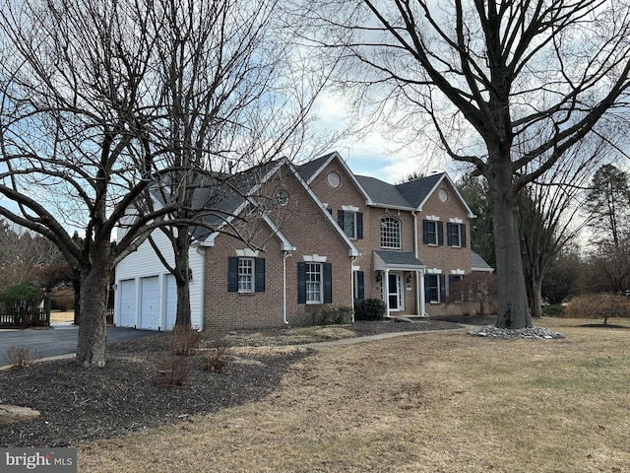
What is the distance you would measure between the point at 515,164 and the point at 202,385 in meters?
12.5

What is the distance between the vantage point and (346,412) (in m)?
6.85

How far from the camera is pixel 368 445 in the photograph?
211 inches

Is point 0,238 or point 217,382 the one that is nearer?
point 217,382

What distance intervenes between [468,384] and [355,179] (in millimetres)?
17389

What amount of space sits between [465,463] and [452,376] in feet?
14.1

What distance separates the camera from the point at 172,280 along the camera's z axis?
62.7 ft

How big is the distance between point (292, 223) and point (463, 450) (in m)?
15.3

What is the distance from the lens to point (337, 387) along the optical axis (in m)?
8.49

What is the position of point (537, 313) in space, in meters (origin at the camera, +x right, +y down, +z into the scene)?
(10.96, 3.80, 25.30)

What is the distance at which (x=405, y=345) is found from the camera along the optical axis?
1319cm

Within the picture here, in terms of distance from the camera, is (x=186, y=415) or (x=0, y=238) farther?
(x=0, y=238)

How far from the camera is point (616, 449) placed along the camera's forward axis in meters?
5.18

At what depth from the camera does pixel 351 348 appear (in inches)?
508

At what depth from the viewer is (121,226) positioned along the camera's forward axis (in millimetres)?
10078

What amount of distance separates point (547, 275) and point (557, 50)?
22.4 metres

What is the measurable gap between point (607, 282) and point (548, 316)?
16.4 feet

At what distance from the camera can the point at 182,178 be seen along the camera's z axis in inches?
304

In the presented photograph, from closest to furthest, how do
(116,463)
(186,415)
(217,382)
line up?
(116,463) < (186,415) < (217,382)

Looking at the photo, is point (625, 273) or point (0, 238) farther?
point (0, 238)

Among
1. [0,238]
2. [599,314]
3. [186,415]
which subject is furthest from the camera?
[0,238]

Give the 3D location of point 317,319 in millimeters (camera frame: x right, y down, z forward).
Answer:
(94, 3166, 19594)

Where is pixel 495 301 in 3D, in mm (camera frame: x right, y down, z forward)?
(8943, 3192, 25484)
